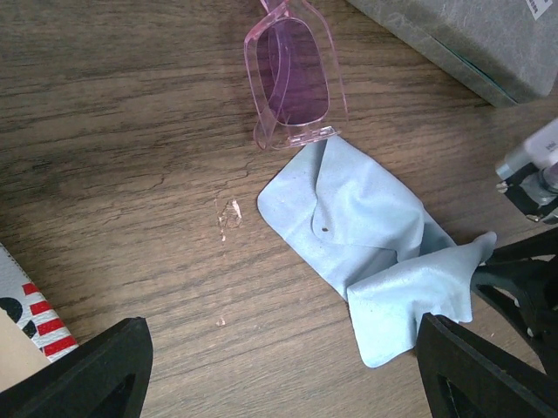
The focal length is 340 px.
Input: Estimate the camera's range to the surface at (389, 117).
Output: 9 in
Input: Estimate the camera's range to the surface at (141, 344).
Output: 4 in
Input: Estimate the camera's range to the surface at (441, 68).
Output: 9 in
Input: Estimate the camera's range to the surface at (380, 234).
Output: 9 in
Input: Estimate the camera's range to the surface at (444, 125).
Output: 9 in
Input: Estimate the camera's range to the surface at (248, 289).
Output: 8 in
